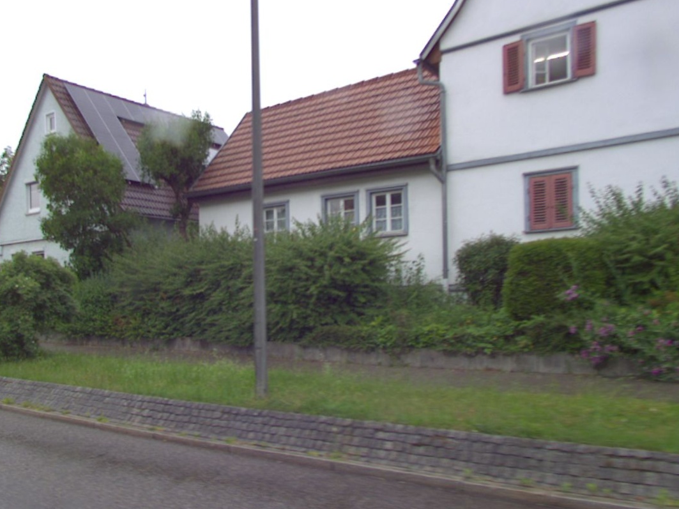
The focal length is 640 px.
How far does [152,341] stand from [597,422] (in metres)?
10.2

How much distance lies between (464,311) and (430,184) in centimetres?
409

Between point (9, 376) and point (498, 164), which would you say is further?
point (498, 164)

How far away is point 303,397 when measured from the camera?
7.26 meters

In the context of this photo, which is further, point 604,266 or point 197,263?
point 197,263

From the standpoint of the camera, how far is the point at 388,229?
14.5 m

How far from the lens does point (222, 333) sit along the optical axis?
1272 centimetres

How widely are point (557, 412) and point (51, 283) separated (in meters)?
9.32

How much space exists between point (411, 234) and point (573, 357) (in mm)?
5384

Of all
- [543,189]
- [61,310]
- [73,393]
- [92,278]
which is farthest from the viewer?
[92,278]

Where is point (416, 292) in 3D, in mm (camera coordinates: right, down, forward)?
(1348, 675, 11829)

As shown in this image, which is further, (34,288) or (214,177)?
(214,177)

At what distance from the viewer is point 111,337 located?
14608 millimetres

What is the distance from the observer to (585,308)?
31.3 ft

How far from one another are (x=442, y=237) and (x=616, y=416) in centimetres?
790

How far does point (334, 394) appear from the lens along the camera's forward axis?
7.30 metres

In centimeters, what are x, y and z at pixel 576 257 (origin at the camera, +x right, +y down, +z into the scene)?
(327, 6, 972)

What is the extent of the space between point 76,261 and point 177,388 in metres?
10.1

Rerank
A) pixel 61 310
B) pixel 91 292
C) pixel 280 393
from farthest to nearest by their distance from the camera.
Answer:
pixel 91 292 → pixel 61 310 → pixel 280 393

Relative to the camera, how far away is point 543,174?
12873 millimetres

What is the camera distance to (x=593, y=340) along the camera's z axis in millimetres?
9214

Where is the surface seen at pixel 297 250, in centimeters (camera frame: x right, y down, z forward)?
(-83, -8, 1242)

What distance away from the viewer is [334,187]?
1520 centimetres
